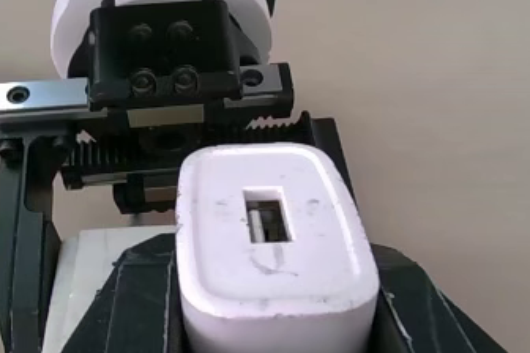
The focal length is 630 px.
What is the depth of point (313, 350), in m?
0.069
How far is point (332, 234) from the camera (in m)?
0.078
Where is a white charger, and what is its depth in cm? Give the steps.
Location: (275, 268)
Endpoints: (192, 349), (366, 338)
Size in the image = sqrt((366 - 192)^2 + (349 - 338)^2) = 174 px
Real size: about 2.0 cm
Depth = focal length * real size / size in the image = 630 * 2.0 / 174 = 7.2 cm
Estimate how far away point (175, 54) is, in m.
0.152
